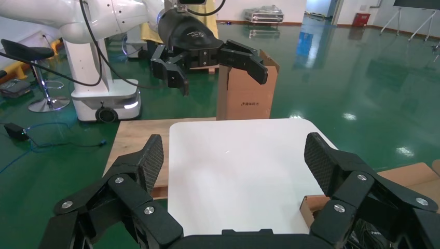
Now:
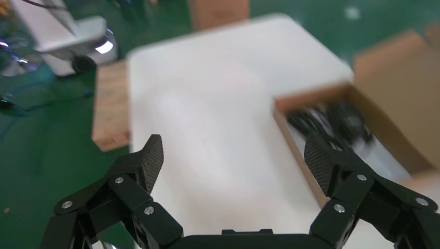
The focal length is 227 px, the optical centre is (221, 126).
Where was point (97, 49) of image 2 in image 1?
[125, 106]
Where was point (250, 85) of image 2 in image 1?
[279, 177]
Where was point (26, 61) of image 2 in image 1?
[54, 101]
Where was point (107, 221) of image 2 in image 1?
on the gripper
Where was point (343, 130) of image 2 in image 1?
[368, 239]
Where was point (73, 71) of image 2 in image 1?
[94, 119]
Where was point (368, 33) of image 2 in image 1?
[369, 142]
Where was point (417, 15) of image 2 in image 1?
[411, 135]
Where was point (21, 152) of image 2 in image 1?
[17, 188]
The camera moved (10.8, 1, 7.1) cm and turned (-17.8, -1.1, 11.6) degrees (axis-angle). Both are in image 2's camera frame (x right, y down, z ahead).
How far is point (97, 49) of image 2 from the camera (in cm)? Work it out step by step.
In image 1: (125, 106)
Lens distortion: small
Without the rotation = (125, 106) rotated by (17.8, 1.1, -11.6) degrees = (114, 53)
Disparity in x = 114 - 97 = 17 px
Pixels from centre = 114 - 221 = -107 px
Depth = (focal length * move right - pixels from centre * move ahead) / disparity = (227 * 10.8 - (-107) * 7.1) / 17 = (2451.6 - (-759.7)) / 17 = 3211.3 / 17 = 188.9 cm
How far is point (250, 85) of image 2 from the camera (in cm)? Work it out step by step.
In image 1: (279, 177)
Lens distortion: small
Without the rotation = (279, 177) rotated by (17.8, 1.1, -11.6) degrees = (285, 93)
Disparity in x = 285 - 250 = 35 px
Pixels from centre = 285 - 221 = 64 px
Depth = (focal length * move right - pixels from centre * move ahead) / disparity = (227 * 10.8 - 64 * 7.1) / 35 = (2451.6 - 454.4) / 35 = 1997.2 / 35 = 57.1 cm
